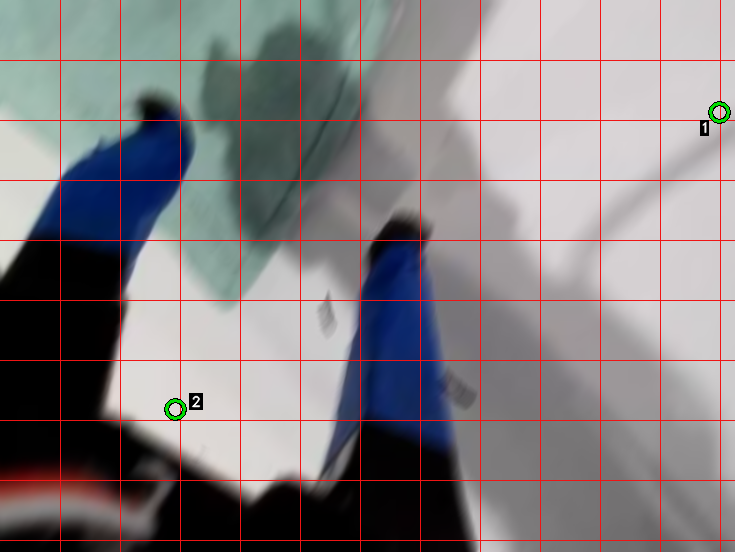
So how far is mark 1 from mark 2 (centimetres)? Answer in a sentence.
The distance of mark 1 from mark 2 is about 19.7 centimeters.
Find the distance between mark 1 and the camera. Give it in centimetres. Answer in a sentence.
The photo places mark 1 at a depth of 11.4 centimeters.
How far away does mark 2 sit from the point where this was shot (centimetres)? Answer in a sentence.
Mark 2 sits 23.8 centimeters from the camera.
